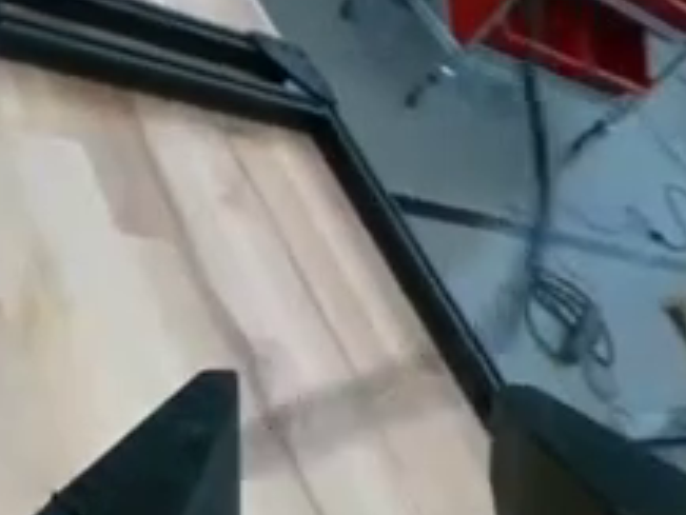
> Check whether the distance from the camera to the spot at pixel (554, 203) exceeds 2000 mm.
yes
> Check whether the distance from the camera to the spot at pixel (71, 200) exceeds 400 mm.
yes
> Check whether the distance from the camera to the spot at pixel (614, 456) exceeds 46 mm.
yes
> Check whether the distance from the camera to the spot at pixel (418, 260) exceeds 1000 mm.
no
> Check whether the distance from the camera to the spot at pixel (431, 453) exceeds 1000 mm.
no
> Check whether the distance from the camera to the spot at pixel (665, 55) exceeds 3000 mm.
yes
